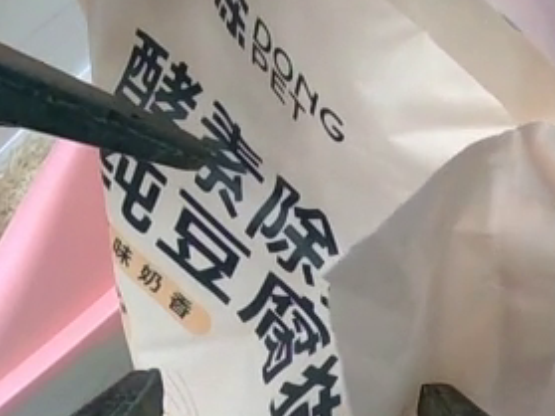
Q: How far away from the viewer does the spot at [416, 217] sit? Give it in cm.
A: 13.1 centimetres.
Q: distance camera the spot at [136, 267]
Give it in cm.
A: 23.6 centimetres.
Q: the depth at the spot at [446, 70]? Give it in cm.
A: 14.8 centimetres.
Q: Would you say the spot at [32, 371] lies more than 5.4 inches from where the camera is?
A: Yes.
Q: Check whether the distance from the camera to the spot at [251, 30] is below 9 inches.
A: Yes.
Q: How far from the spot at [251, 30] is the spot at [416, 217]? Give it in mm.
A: 71 millimetres.
